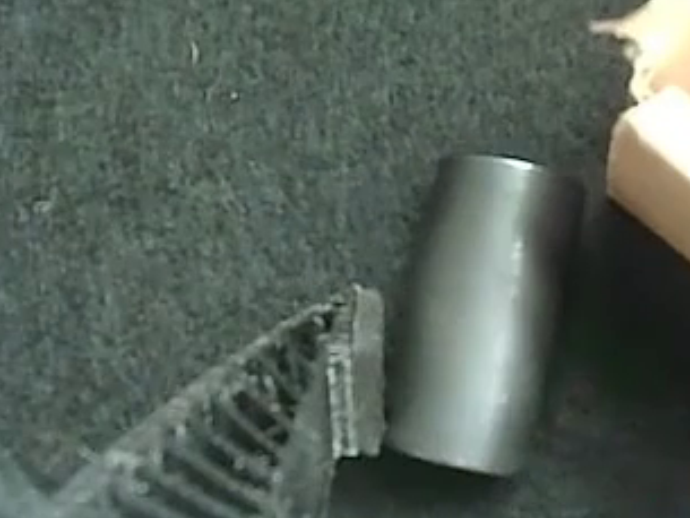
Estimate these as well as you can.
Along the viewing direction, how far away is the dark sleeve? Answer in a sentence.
I'd say 122 millimetres.
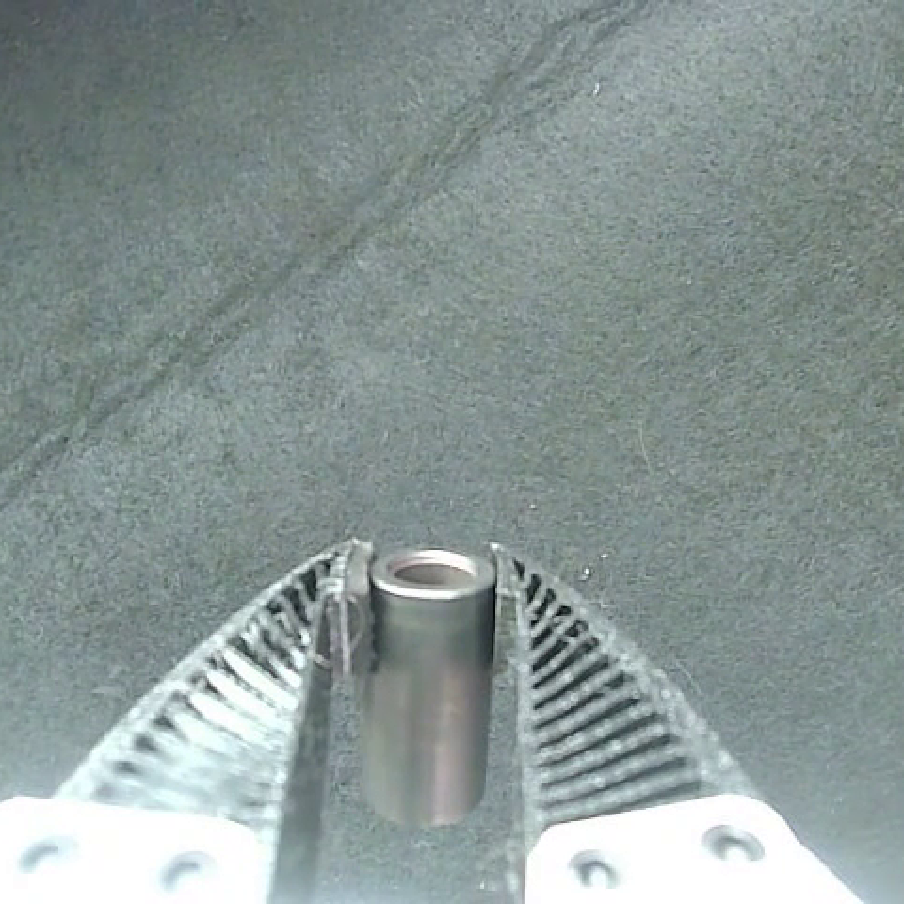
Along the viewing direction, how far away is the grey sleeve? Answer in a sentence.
I'd say 122 millimetres.
